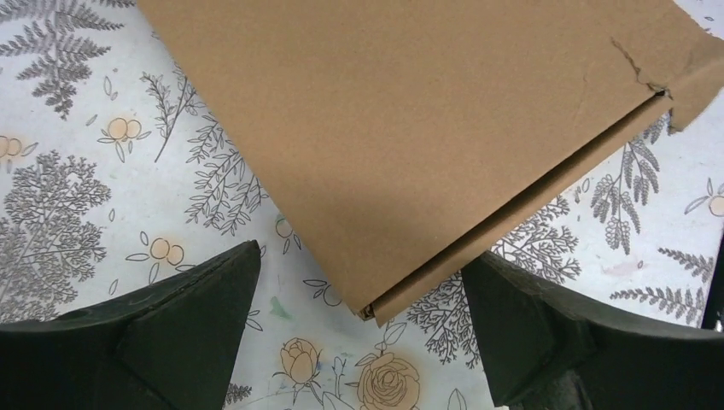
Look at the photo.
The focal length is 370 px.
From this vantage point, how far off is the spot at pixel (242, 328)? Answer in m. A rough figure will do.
0.13

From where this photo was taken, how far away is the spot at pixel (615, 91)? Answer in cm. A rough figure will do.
12

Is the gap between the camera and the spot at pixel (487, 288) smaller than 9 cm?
Nope

